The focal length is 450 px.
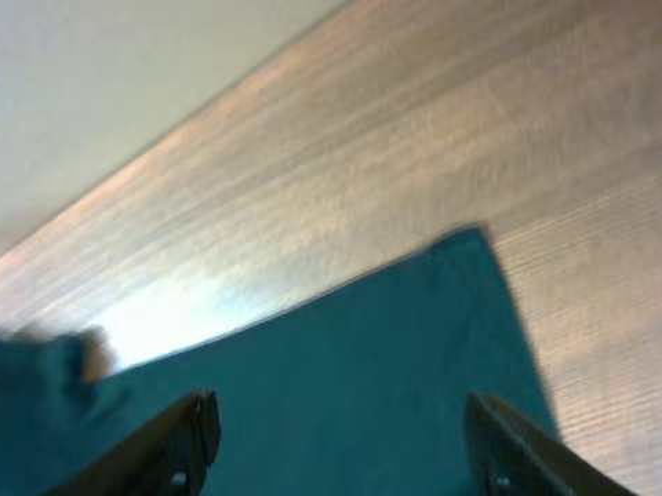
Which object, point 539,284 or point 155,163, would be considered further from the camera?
point 155,163

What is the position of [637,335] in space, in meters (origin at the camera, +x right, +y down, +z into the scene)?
(0.174, 0.050, 0.248)

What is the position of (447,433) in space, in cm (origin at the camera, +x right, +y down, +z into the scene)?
(7.3, 11.6, 27.8)

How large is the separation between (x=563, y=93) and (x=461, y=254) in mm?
128

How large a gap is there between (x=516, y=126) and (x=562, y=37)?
6.9 centimetres

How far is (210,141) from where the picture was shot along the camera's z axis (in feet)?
1.362

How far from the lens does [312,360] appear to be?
32.6 cm

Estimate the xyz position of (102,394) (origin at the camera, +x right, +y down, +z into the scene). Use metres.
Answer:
(-0.202, 0.130, 0.398)

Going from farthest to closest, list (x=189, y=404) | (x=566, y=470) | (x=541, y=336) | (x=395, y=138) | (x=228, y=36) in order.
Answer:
1. (x=228, y=36)
2. (x=395, y=138)
3. (x=541, y=336)
4. (x=189, y=404)
5. (x=566, y=470)

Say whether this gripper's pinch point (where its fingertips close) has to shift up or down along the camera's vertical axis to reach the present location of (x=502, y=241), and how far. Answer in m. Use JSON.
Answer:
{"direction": "up", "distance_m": 0.039}

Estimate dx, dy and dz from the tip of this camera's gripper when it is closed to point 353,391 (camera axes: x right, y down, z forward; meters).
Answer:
(0.014, 0.065, 0.214)

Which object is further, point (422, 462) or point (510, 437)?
point (422, 462)

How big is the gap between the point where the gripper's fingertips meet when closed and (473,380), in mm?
209

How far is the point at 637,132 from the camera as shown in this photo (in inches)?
10.62

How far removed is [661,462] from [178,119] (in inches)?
17.82

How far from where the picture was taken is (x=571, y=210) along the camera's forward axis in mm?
276

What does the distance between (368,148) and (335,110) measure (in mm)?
47

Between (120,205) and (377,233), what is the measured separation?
10.67 inches

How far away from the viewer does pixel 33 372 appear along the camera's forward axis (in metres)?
0.442

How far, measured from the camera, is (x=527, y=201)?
0.288 metres

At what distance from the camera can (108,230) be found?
0.445 meters

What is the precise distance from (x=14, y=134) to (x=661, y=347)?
0.502m

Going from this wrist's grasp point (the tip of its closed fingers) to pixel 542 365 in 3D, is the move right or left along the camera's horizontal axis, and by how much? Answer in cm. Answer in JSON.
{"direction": "right", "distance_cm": 12.5}

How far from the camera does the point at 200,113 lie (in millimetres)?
429

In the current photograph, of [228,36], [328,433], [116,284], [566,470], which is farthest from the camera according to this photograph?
[116,284]

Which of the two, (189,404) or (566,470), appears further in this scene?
(189,404)

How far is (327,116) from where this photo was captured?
0.367m
